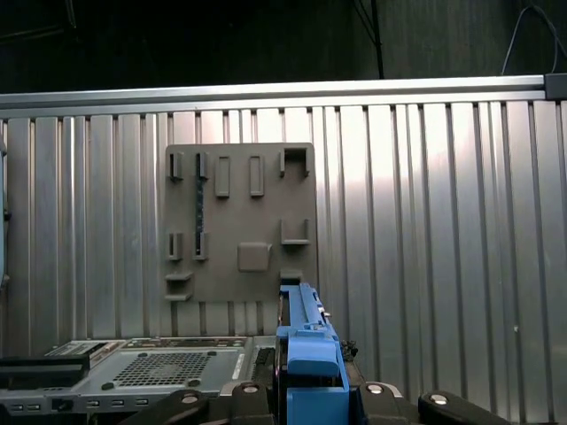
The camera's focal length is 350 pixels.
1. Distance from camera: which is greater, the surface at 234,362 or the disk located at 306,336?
the surface at 234,362
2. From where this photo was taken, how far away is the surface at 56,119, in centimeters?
49.4 centimeters
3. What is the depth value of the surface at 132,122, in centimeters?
49.4 centimeters
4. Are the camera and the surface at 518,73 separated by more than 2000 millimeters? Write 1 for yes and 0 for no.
0
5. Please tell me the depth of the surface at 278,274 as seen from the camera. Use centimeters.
48.0 centimeters
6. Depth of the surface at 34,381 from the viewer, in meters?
0.332 meters
